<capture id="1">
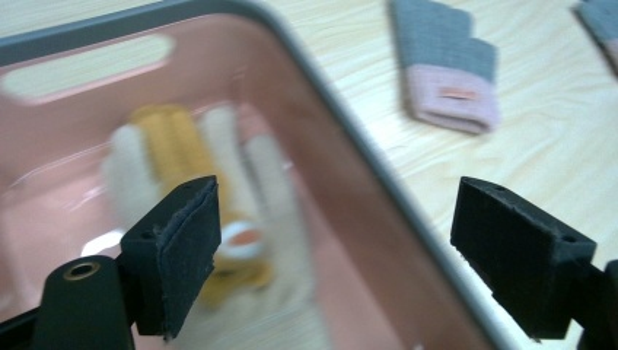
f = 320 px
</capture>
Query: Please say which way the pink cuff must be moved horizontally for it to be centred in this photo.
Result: left
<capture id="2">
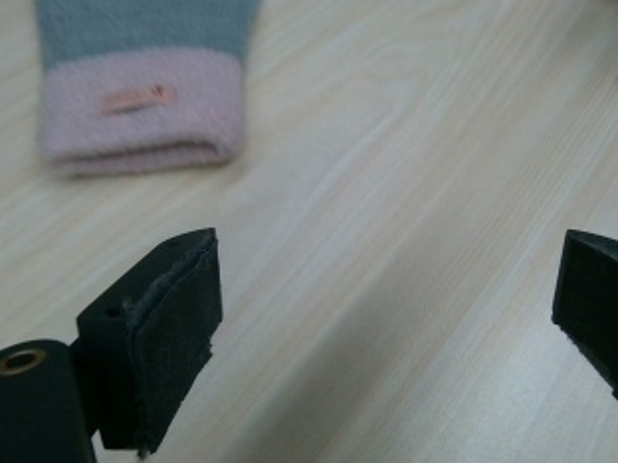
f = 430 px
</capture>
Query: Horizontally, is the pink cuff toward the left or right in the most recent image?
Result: left
